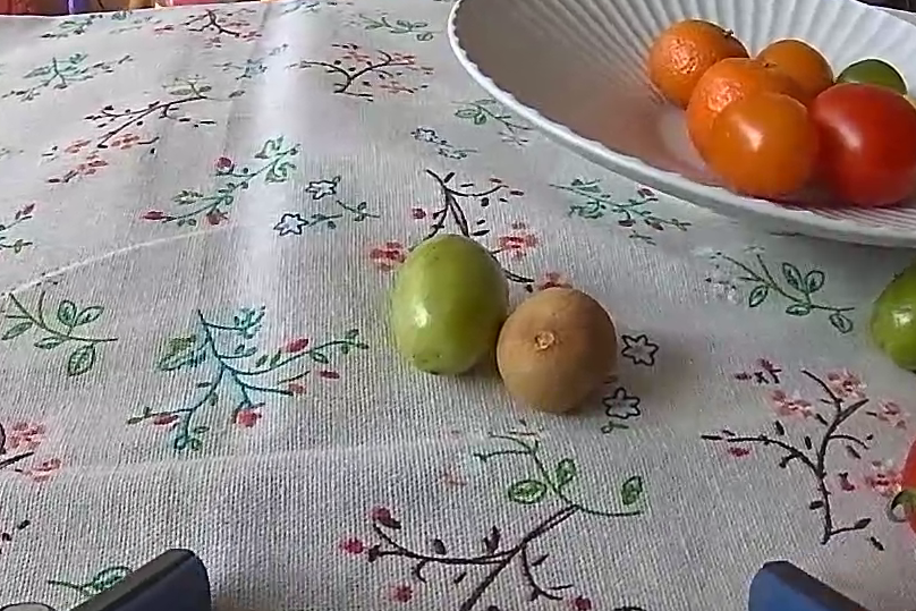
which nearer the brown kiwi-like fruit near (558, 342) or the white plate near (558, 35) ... brown kiwi-like fruit
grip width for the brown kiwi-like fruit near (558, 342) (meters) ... 0.028
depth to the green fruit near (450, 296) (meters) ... 0.184
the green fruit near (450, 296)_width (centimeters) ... 2.6
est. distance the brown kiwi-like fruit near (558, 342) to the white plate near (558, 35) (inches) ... 6.0
